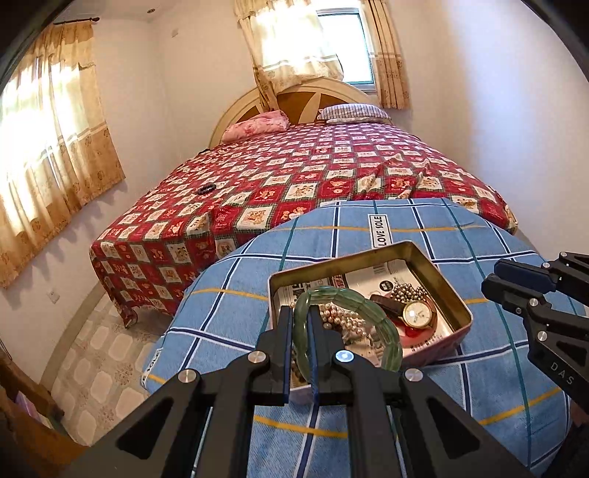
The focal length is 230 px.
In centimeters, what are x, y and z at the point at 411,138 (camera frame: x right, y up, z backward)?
(67.6, 68.3, -109.3)

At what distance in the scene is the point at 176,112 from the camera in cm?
202.6

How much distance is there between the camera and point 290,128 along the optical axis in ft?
6.174

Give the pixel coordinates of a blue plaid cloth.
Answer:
(479, 386)

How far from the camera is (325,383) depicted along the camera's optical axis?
2.66 inches

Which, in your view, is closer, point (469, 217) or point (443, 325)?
point (443, 325)

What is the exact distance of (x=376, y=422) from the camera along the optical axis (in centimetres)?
4.5

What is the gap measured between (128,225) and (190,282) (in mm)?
392

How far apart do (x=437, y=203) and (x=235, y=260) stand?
414 millimetres

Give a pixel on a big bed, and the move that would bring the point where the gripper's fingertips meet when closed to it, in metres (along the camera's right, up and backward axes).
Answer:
(313, 173), offset (0.051, 0.280, -0.533)

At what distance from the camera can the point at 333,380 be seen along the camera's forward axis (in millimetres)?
69

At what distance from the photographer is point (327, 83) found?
1.736 m

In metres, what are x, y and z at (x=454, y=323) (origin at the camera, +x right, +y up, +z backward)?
(0.183, -0.081, -0.207)

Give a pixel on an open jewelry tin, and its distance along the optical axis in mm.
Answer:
(442, 279), 223 mm

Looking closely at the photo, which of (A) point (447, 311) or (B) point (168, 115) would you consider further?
(B) point (168, 115)

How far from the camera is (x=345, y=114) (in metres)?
1.666

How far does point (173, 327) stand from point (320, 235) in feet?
0.916

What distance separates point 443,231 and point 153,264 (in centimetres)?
83.3

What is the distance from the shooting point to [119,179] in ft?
4.905

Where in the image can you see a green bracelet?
[387, 327]

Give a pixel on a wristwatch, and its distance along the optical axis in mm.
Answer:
[418, 314], 219 mm

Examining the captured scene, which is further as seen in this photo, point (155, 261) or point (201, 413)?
point (155, 261)
